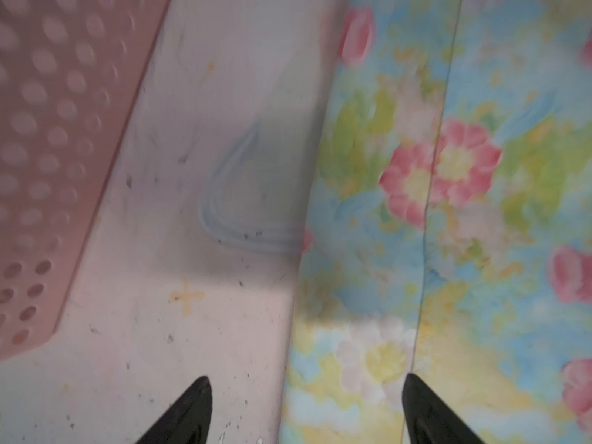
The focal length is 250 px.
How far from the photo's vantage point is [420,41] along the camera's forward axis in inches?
5.72

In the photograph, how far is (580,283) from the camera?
13.0cm

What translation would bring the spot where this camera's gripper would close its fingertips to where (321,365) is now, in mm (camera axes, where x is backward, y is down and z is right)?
(-68, 32, 14)

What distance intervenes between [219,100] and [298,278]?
128 millimetres

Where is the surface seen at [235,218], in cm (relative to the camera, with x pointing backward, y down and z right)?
(-17.5, -0.1, -4.1)

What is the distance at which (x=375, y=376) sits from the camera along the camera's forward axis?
0.494 feet

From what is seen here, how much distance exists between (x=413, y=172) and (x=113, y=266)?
0.699ft

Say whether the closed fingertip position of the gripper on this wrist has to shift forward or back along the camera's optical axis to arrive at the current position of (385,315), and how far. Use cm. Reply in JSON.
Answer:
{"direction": "forward", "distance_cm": 6.0}

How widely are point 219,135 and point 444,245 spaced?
161 mm

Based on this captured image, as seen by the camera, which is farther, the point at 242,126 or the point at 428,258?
the point at 242,126

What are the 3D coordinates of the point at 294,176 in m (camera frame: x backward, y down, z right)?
(-0.169, -0.027, -0.001)

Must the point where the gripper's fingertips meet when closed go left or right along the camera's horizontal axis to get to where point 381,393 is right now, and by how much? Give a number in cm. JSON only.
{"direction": "right", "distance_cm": 5.1}

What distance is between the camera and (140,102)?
19.1 centimetres

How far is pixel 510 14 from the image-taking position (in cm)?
13.7

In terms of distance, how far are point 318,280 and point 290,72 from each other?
5.19 inches

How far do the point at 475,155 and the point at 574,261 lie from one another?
77mm

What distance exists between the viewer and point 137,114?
0.624ft

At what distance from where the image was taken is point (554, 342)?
0.132m

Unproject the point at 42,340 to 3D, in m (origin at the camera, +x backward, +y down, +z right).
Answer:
(-0.185, 0.082, -0.186)

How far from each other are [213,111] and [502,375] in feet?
0.796

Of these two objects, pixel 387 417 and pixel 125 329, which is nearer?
pixel 387 417

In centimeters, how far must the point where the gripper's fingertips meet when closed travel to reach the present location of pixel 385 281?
8.3

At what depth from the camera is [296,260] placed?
166 millimetres

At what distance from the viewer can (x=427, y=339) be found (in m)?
0.144
